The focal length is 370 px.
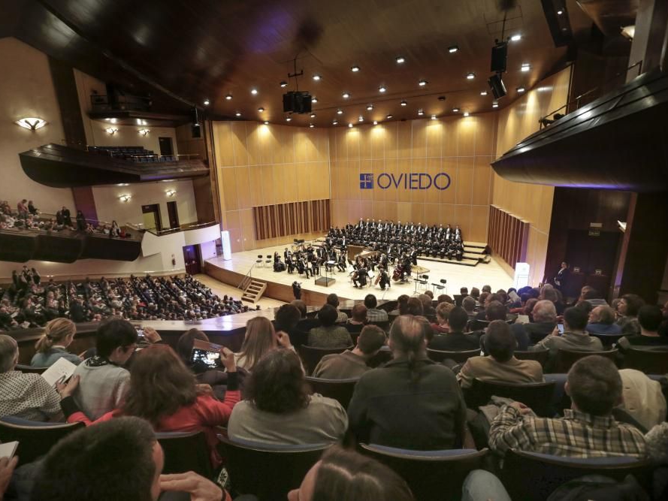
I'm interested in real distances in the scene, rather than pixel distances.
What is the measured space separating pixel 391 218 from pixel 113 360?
18.2 metres

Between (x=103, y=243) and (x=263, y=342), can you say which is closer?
(x=263, y=342)

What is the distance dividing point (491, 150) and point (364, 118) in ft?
19.5

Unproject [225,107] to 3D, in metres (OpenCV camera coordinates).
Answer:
(-4.36, -5.77, 14.72)

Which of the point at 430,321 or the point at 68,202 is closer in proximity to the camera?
the point at 430,321

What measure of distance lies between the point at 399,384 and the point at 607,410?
2.92 feet

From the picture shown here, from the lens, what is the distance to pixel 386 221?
19683 millimetres

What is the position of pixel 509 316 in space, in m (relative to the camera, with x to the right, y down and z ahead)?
(2.46, 0.93, 5.29)

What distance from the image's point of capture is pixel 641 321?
3336 mm

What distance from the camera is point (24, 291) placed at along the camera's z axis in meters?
9.82

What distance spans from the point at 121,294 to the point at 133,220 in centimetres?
531

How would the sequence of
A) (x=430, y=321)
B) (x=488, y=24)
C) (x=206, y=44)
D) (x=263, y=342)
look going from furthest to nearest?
(x=206, y=44), (x=488, y=24), (x=430, y=321), (x=263, y=342)

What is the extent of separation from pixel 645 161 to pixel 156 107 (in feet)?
55.2

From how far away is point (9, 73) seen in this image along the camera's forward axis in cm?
1128

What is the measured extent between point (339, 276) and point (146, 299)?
6684 mm

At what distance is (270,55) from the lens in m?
8.63

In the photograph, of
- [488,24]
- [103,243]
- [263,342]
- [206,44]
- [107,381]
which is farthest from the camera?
[103,243]

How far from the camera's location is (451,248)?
15868mm

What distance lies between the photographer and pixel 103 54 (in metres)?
10.1

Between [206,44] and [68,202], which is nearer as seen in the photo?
[206,44]

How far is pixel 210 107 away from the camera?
15.0 meters

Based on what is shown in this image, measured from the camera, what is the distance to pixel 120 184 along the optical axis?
14.6 meters

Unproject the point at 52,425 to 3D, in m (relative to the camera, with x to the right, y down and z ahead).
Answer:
(-1.35, 0.84, 1.73)
